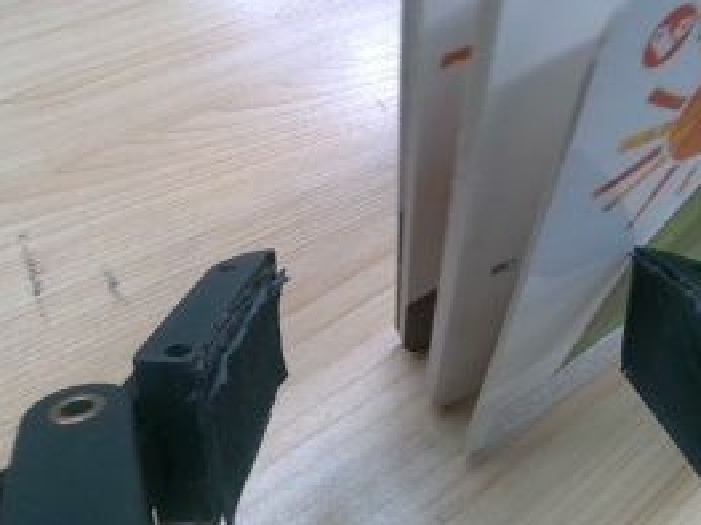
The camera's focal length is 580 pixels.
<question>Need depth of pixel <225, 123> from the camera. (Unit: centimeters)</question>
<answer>23.4 centimeters</answer>
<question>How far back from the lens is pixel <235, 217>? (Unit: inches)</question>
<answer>8.0 inches</answer>
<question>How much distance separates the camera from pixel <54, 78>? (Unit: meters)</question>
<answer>0.257 meters</answer>
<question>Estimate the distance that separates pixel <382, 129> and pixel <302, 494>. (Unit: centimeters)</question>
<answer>14.0 centimeters</answer>
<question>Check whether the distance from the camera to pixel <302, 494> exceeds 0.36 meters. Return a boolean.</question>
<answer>False</answer>
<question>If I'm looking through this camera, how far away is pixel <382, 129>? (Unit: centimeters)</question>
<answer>22.8 centimeters</answer>
